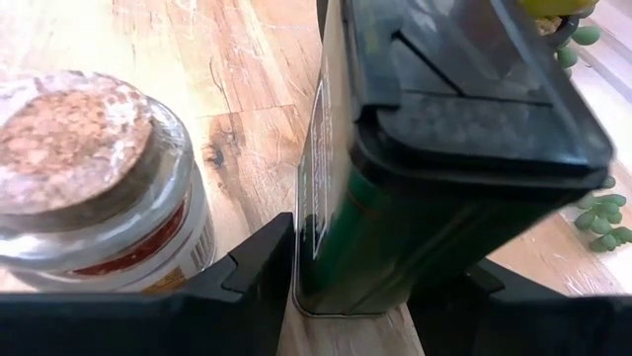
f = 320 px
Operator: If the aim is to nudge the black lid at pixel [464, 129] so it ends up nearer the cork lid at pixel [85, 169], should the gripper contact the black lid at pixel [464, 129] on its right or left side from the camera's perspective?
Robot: Right.
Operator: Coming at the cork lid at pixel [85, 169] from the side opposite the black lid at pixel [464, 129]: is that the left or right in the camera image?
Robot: Left.
